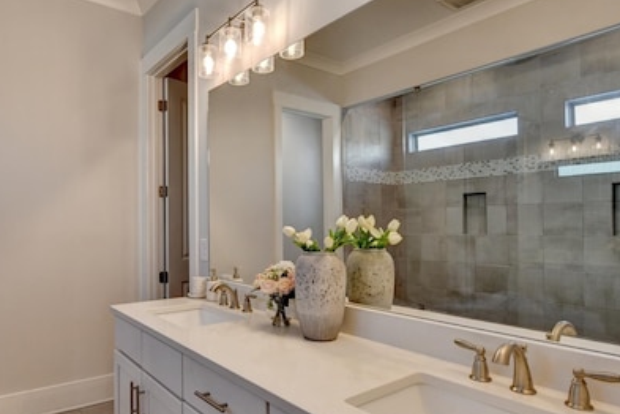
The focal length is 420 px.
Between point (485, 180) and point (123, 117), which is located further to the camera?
point (123, 117)

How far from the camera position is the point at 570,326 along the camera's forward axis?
102cm

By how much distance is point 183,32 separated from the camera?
2.42 meters

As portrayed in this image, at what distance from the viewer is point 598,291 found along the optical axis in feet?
3.31

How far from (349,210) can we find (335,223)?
67 millimetres

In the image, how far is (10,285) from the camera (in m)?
2.35

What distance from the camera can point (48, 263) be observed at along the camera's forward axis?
8.22 feet

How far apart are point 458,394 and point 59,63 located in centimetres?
288

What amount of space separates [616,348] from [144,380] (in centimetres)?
140

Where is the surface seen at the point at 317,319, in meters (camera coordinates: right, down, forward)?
(0.02, 0.36, 1.32)

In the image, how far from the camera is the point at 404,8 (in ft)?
4.45

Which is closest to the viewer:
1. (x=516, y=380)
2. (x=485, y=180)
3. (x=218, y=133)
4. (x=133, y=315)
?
(x=516, y=380)

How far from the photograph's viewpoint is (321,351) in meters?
1.23

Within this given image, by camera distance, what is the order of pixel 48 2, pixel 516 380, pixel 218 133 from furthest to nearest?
pixel 48 2, pixel 218 133, pixel 516 380

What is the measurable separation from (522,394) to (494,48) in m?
0.85

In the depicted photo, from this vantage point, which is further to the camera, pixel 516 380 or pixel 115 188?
pixel 115 188

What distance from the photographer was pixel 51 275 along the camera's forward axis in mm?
2513

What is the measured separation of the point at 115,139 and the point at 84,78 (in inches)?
17.3

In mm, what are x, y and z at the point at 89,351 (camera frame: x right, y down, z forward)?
(-1504, 980, 2647)

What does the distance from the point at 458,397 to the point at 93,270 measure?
249 centimetres

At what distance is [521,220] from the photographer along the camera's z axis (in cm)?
114

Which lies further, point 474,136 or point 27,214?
point 27,214

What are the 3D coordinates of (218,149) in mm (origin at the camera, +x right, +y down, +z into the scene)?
(-473, -285, 2106)
